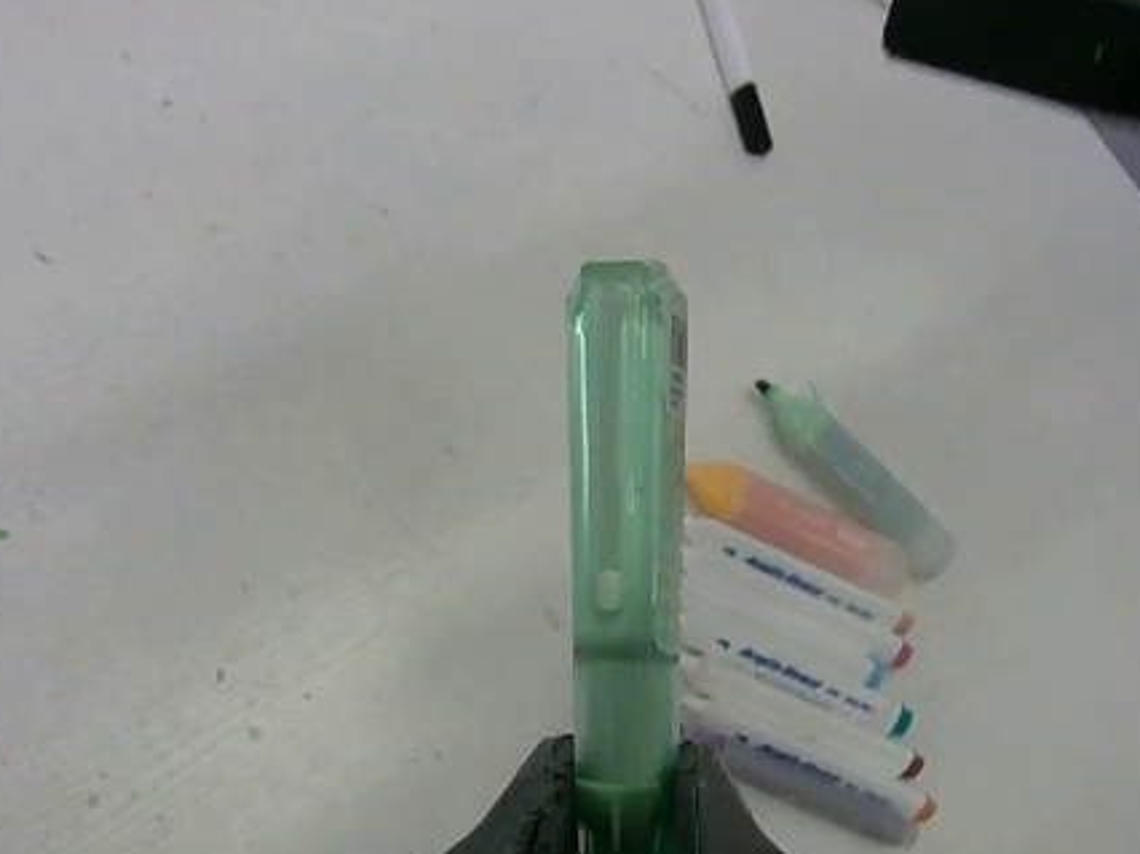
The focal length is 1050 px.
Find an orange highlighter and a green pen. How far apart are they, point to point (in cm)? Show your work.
Orange highlighter: at (726, 491), depth ≈ 37.4 cm
Green pen: at (624, 303), depth ≈ 12.3 cm
Difference across the image ≈ 1.7 cm
Depth difference = 37.4 − 12.3 = 25.1 cm
Distance = √(difference across the image² + depth difference²) = √(1.7² + 25.1²) = 25.2 cm
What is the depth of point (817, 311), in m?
0.44
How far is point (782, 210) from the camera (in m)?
0.46
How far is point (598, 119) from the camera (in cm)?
42.6
